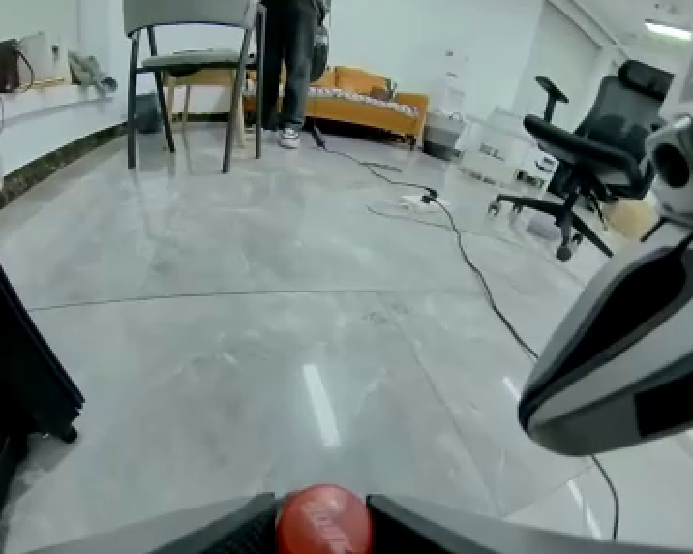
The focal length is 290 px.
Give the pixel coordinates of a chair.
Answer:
(186, 31)

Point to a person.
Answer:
(289, 12)

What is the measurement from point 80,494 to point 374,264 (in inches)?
24.58

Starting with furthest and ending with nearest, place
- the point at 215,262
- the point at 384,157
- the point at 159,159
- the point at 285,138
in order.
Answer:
the point at 384,157 → the point at 285,138 → the point at 159,159 → the point at 215,262

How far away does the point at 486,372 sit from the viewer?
43.1 cm

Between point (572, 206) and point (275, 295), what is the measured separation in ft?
4.975

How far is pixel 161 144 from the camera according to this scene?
61.61 inches

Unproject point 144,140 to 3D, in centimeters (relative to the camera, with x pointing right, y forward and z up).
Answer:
(-129.7, 168.7, 98.0)

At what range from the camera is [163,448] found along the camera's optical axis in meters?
0.224

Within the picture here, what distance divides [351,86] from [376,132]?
0.555 metres

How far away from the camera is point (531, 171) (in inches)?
159.87

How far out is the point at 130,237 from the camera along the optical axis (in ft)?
1.875

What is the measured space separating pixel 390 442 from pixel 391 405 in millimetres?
53

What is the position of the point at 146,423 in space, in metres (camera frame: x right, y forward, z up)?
(-0.215, 0.241, -0.146)

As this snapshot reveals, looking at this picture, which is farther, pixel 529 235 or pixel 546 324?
pixel 529 235

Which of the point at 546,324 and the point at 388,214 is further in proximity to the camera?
the point at 388,214

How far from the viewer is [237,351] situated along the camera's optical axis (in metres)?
0.357

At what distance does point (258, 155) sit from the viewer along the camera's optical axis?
4.590 ft

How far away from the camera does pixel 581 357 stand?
107 mm

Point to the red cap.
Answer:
(324, 531)
